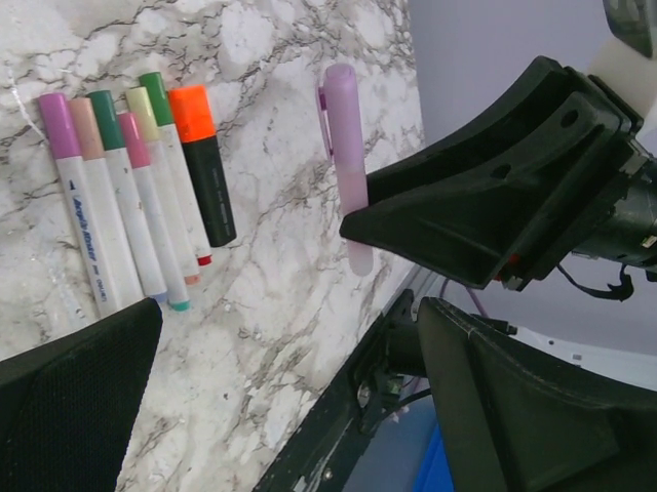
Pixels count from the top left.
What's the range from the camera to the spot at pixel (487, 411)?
about 9.6 centimetres
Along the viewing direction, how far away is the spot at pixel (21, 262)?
about 20.3 centimetres
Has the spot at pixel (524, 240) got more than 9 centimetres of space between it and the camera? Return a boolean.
true
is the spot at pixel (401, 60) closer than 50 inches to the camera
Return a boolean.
true
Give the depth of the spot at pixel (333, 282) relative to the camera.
about 46.2 centimetres
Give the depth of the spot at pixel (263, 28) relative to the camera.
about 35.7 centimetres
